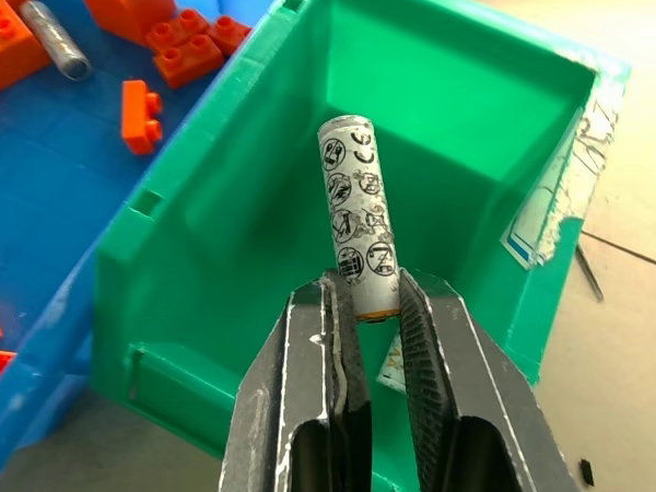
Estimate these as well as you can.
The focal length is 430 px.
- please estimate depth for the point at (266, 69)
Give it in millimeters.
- 141 mm
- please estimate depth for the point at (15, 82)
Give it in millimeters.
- 213 mm
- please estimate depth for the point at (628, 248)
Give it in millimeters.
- 210 mm
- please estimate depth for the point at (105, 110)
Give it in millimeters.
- 210 mm
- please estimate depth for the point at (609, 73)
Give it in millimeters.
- 150 mm
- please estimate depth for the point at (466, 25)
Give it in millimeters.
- 148 mm
